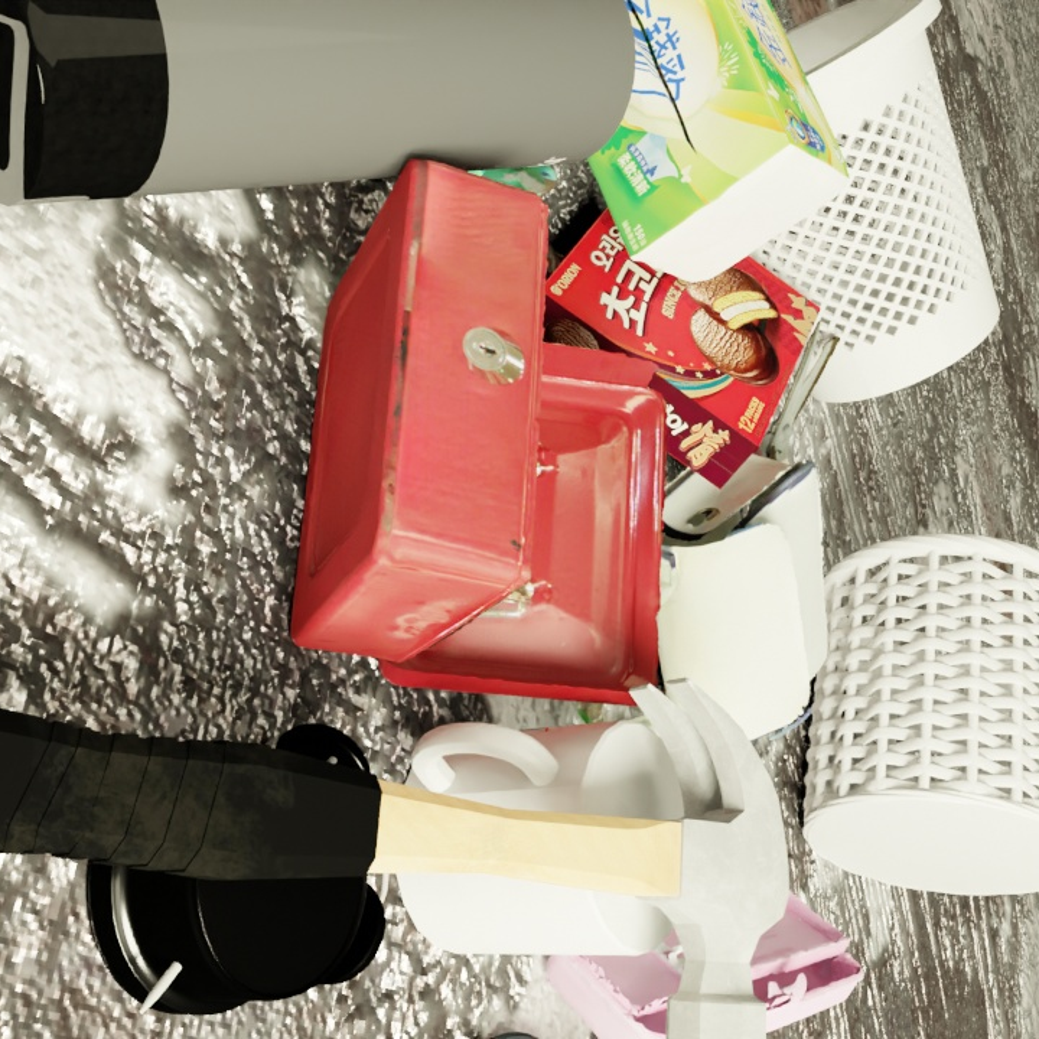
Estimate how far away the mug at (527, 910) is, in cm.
54.1
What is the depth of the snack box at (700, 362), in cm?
71.9
